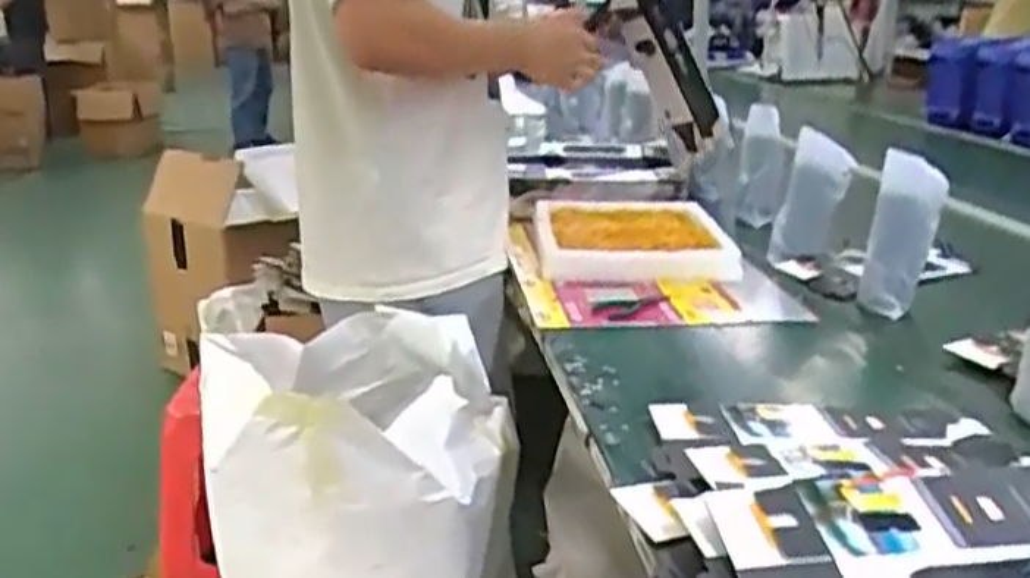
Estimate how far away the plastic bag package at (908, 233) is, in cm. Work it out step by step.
Opposite edges: (922, 156), (887, 318)
Actual span ≈ 22.4 cm
Span in pixels = sqrt((922 - 887)^2 + (318 - 156)^2) = 166 px
Focal length ≈ 990 px
Depth = focal length * actual span / span in pixels = 990 * 22.4 / 166 = 133.6 cm
